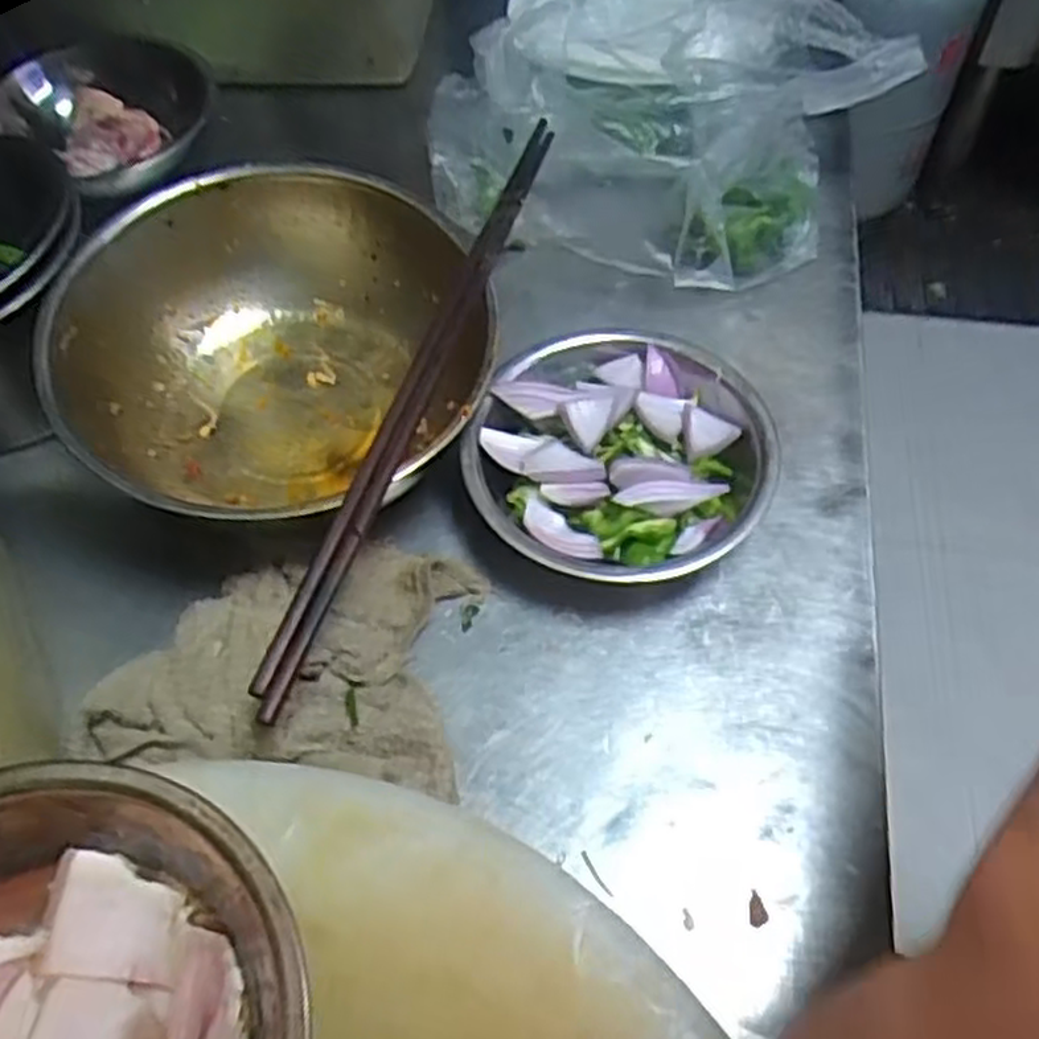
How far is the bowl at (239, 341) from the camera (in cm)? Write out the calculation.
Endpoints: (33, 335), (497, 335)
Physical size ≈ 27.0 cm
Size in pixels = 497 - 33 = 464 px
Focal length ≈ 950 px
Distance = focal length * physical size / size in pixels = 950 * 27.0 / 464 = 55.3 cm
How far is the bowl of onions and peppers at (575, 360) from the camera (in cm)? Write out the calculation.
Endpoints: (459, 455), (780, 455)
Physical size ≈ 18.2 cm
Size in pixels = 780 - 459 = 321 px
Distance = focal length * physical size / size in pixels = 950 * 18.2 / 321 = 53.9 cm
